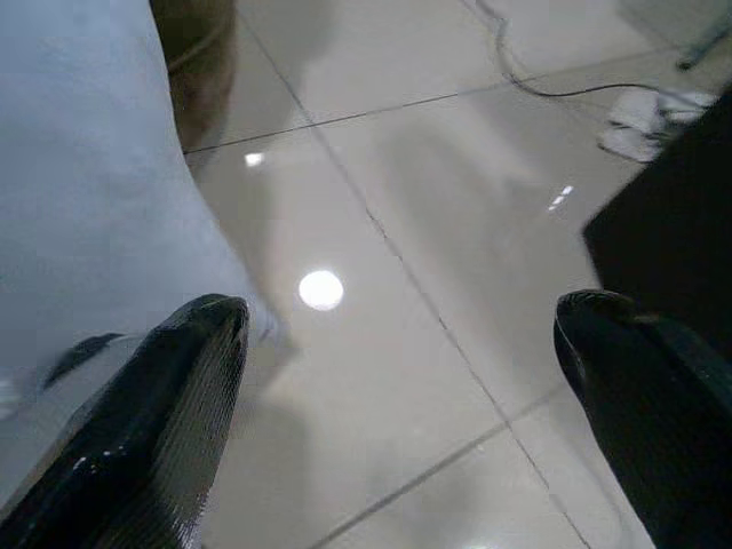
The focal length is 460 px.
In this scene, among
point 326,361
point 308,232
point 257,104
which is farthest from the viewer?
point 257,104

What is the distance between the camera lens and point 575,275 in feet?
2.691

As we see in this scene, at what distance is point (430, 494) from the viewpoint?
581 mm

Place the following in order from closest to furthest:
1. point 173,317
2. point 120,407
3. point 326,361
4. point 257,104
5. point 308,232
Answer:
1. point 120,407
2. point 173,317
3. point 326,361
4. point 308,232
5. point 257,104

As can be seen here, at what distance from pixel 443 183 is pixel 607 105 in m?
0.539

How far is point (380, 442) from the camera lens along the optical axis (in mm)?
599

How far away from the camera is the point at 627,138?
1.026 m

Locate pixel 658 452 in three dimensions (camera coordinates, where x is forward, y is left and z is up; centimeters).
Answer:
(7.1, -4.5, -2.8)

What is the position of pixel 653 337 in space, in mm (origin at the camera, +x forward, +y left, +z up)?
(71, -45, -11)

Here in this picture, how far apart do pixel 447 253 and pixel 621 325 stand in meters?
0.717

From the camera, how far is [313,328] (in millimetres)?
656

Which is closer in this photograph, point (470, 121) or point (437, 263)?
point (437, 263)

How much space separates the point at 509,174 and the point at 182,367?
0.912 meters

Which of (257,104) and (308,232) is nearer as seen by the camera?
(308,232)

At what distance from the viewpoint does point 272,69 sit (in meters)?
0.920

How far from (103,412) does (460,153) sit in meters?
0.906

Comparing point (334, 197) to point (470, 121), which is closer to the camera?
point (334, 197)

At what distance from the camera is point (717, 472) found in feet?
0.200

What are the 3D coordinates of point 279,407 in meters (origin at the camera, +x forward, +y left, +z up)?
(0.586, 0.103, -0.174)

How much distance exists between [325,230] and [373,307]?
15.4 cm

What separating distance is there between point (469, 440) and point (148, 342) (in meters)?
0.621

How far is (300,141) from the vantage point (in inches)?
33.22

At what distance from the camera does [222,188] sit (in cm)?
76.9
